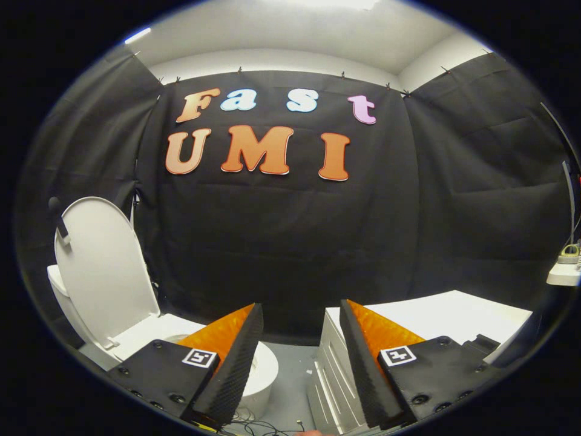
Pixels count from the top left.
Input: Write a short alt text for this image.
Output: Fisheye gripper view of a curtained room
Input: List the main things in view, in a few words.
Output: Gripper fingers, colourful letters, black curtains, white toilet, white furniture, cables
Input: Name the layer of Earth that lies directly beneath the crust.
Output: The mantle
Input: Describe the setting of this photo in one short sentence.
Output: It is an indoor space with a grey floor, enclosed by dark fabric curtains.
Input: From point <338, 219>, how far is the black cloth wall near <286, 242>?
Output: Around 31 cm.
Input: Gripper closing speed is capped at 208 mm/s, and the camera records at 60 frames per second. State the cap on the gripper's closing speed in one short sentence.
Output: The gripper's closing speed is capped at 208 mm/s.
